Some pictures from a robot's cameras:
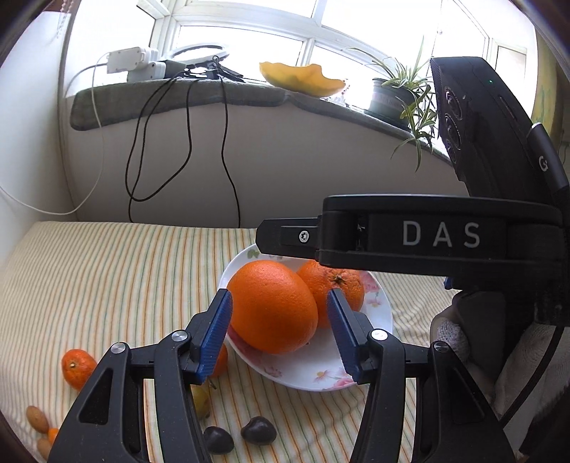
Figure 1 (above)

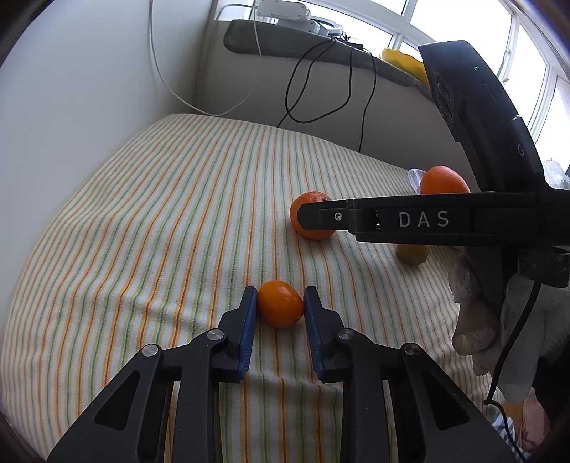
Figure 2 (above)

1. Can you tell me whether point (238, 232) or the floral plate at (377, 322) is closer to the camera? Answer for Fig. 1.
the floral plate at (377, 322)
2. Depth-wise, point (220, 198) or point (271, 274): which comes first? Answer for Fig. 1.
point (271, 274)
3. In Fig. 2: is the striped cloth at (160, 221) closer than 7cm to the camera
no
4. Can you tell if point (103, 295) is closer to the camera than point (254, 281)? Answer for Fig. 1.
no
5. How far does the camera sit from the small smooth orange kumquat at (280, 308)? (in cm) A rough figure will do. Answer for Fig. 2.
11cm
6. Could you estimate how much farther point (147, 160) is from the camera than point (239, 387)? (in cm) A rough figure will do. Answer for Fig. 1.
17cm
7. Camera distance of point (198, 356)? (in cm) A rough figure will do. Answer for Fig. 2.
6cm
